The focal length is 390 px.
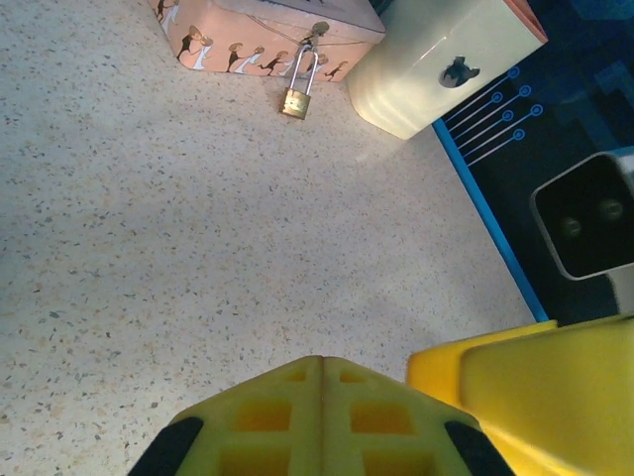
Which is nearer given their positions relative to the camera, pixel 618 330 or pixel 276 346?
pixel 618 330

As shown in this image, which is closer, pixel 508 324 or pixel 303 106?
pixel 303 106

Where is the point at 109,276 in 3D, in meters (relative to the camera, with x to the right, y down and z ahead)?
(-0.127, 0.024, 0.234)

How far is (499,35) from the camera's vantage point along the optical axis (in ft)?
1.333

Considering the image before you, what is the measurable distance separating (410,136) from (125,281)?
442 mm

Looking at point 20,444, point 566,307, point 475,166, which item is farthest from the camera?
point 475,166

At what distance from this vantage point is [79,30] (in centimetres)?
29.6

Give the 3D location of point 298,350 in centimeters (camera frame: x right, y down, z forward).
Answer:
(-1.4, 8.7, 29.7)

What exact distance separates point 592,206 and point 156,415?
0.238 meters

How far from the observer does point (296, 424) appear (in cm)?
6.2

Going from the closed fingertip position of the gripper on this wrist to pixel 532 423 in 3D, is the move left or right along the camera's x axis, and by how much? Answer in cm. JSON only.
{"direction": "right", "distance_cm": 4.3}

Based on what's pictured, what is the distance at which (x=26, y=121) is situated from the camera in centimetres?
24.2

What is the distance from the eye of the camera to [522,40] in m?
0.415

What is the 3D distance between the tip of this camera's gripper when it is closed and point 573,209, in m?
0.122

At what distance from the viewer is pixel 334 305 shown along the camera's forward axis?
0.339 metres

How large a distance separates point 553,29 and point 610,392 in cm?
67.4

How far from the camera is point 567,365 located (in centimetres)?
7.8

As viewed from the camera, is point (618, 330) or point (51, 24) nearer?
point (618, 330)

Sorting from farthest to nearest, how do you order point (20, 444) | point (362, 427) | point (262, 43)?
point (262, 43), point (20, 444), point (362, 427)

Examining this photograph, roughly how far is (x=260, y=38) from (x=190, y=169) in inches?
5.76

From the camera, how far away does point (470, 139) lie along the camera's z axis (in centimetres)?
68.3

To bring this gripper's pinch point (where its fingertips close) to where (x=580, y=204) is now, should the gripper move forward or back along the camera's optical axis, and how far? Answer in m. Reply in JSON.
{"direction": "forward", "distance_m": 0.054}

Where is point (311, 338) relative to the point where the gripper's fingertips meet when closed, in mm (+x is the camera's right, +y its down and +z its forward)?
(-6, 47, 216)

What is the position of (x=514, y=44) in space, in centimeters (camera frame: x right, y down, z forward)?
(21.7, -21.2, 41.9)

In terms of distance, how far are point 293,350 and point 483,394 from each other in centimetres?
22.1

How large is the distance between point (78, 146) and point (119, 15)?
0.147 metres

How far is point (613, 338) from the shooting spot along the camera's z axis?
7.5cm
